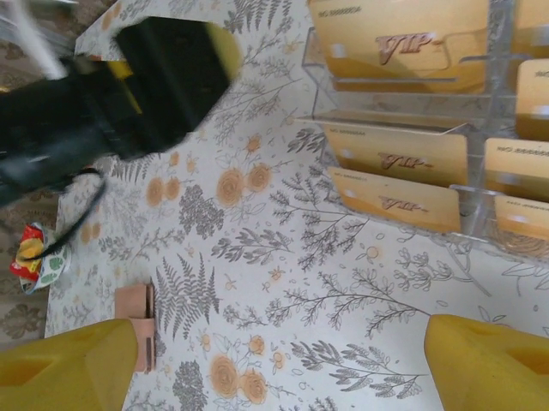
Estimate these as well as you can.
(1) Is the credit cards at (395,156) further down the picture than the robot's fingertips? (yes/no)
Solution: No.
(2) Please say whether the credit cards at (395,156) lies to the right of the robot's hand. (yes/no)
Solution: yes
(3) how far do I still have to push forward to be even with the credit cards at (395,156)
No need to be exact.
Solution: The credit cards at (395,156): 0.12 m.
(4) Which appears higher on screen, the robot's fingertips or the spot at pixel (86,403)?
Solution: The robot's fingertips are higher in the image.
